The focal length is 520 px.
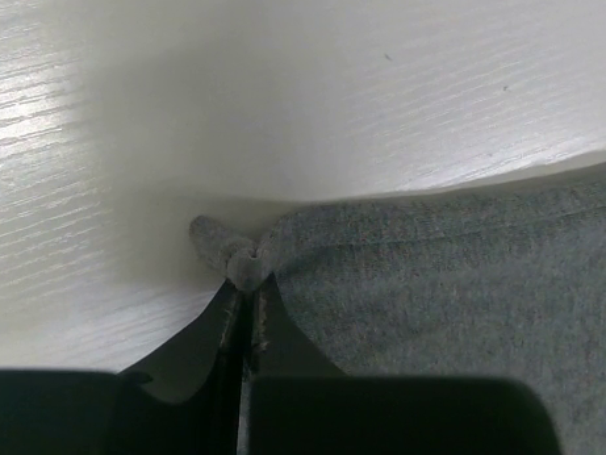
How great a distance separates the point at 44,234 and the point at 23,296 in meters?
0.020

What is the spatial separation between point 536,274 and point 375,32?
0.322 feet

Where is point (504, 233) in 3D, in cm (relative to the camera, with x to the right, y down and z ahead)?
(6.4, 0.2, 16.8)

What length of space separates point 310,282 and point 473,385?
0.401ft

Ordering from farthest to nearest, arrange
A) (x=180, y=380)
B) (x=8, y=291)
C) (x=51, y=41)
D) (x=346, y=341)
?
(x=346, y=341), (x=8, y=291), (x=51, y=41), (x=180, y=380)

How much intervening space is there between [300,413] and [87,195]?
116mm

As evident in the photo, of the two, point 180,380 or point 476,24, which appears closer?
point 180,380

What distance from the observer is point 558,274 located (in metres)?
0.179

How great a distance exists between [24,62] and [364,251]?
10.4 centimetres

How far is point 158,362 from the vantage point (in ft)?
0.268

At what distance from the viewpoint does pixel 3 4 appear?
0.364 feet

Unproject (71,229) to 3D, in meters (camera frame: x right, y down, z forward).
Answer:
(-0.062, 0.001, 0.134)

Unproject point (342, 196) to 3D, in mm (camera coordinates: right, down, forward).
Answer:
(11, -9, 152)

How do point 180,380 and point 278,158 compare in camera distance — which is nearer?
point 180,380

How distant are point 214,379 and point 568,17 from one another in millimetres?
140

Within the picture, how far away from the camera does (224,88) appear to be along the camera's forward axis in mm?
131

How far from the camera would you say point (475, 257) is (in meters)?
0.168

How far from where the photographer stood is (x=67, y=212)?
0.434ft

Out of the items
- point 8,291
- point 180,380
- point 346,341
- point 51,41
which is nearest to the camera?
point 180,380

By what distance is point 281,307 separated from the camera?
0.115m

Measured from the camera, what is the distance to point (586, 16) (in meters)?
0.150

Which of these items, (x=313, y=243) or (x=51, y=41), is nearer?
(x=51, y=41)

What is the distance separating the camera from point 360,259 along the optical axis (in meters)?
0.158
